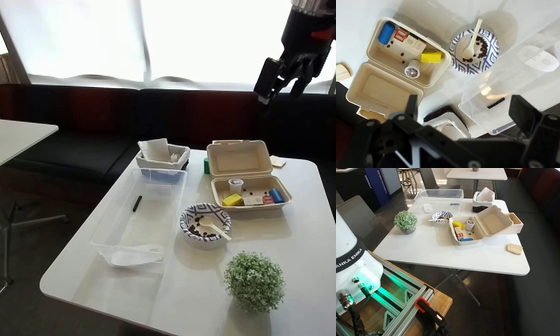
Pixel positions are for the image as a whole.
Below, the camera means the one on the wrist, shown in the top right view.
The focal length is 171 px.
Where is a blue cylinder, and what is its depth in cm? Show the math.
Pixel: (386, 33)
Edge pixels: (381, 43), (391, 23)
Span in the image = sqrt((391 - 381)**2 + (43 - 23)**2) = 22 px
True span ~ 6.7 cm
Depth = focal length * true span / span in the image = 171 * 6.7 / 22 = 52.1 cm
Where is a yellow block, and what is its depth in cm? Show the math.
Pixel: (431, 57)
Edge pixels: (421, 56), (441, 56)
Span in the image = 441 - 421 = 20 px
True span ~ 6.2 cm
Depth = focal length * true span / span in the image = 171 * 6.2 / 20 = 53.0 cm
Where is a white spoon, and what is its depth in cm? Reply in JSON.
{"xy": [472, 43], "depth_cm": 50.8}
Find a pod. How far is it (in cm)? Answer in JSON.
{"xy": [413, 70], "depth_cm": 54.3}
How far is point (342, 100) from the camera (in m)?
1.08
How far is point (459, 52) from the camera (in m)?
0.56
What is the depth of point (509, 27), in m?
0.50
